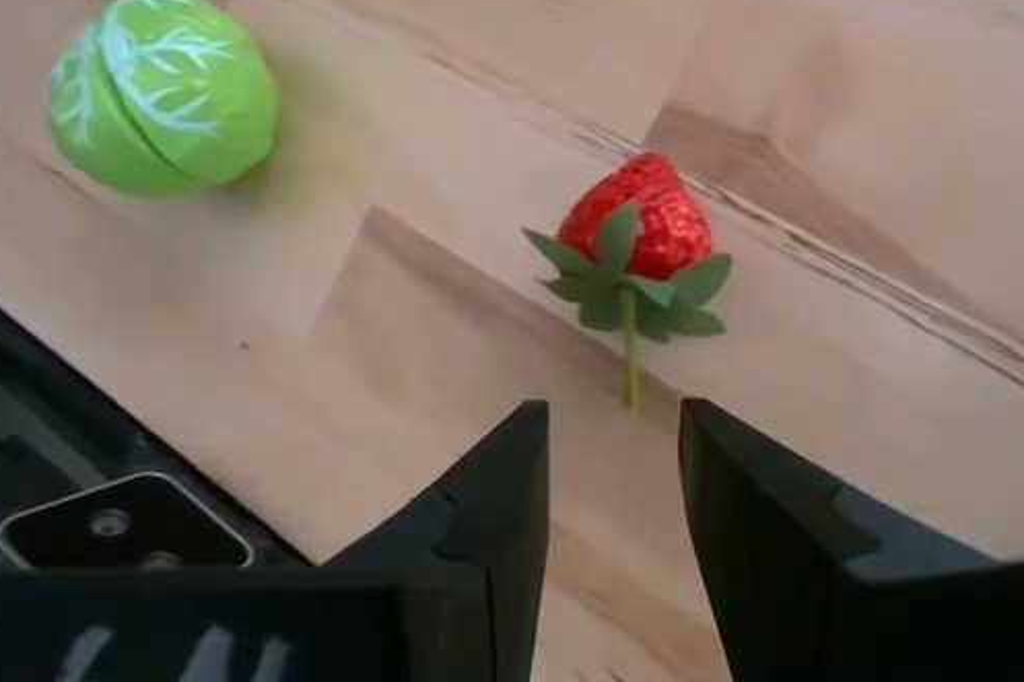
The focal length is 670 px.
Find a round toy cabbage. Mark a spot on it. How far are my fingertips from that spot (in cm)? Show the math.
Where the fingertips would meet: at (625, 425), depth ≈ 10.9 cm
Round toy cabbage: at (161, 89), depth ≈ 14.7 cm
Forward = object depth - fingertip depth = 14.7 - 10.9 = 3.8 cm
Right of the fingertips ≈ -9.9 cm
Down from the fingertips ≈ -6.8 cm
Straight-line distance = √(forward² + right² + down²) = √(3.8² + (-9.9)² + (-6.8)²) = 12.6 cm
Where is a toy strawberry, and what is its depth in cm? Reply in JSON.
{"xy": [633, 225], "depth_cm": 12.2}
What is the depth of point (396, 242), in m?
0.171
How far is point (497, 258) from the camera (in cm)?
16.3
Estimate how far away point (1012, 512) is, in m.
0.127
